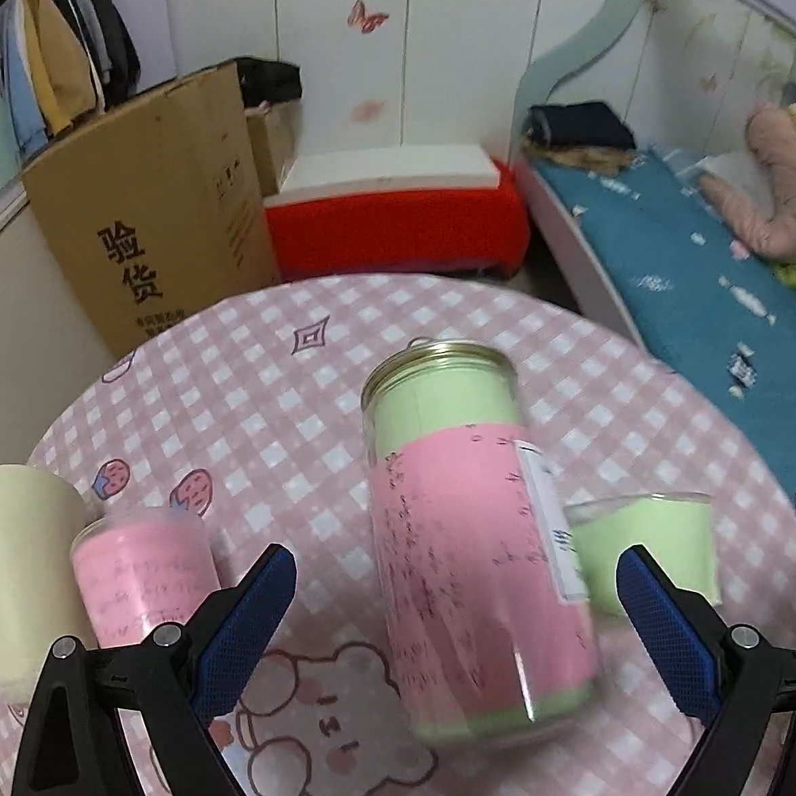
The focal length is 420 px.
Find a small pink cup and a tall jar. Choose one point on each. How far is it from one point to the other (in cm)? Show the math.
Small pink cup: at (144, 566), depth: about 11.2 cm
Tall jar: at (483, 588), depth: about 10.8 cm
Offset in the image plane: about 11.8 cm
Depth offset = 11.2 - 10.8 = 0.4 cm
Straight-line distance = sqrt(offset in the image plane^2 + depth offset^2) = sqrt(11.8^2 + 0.4^2) = 11.8 cm
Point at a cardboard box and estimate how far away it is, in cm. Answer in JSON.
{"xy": [272, 125], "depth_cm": 81.6}
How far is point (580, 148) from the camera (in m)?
0.987
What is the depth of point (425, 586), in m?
0.113
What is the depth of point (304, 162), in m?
1.081
